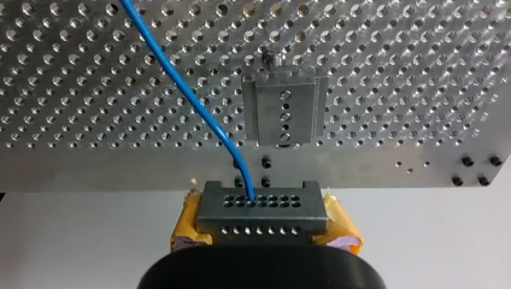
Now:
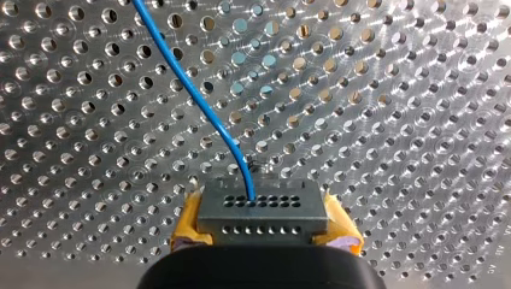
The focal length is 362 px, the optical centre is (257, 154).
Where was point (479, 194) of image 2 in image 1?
[471, 68]
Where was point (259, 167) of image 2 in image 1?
[273, 57]
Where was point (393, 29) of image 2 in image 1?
out of view
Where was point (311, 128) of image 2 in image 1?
[320, 14]
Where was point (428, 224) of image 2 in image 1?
[423, 97]
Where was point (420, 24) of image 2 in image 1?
out of view
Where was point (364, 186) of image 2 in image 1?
[368, 67]
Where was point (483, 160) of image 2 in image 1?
[478, 36]
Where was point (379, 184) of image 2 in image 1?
[381, 65]
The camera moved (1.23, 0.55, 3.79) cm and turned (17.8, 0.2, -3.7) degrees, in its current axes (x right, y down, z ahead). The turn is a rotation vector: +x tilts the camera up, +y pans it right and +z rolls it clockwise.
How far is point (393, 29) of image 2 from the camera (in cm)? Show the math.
In image 1: out of view, so can't triangulate
Depth ≈ 22.9 cm
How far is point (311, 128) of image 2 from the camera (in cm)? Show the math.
In image 1: (320, 14)
Lens distortion: small
Without the rotation = (320, 14) rotated by (-17.8, -0.2, 3.7) degrees = (320, 137)
Shift in x = 320 - 311 = 9 px, too small to triangulate
Depth ≈ 25.7 cm
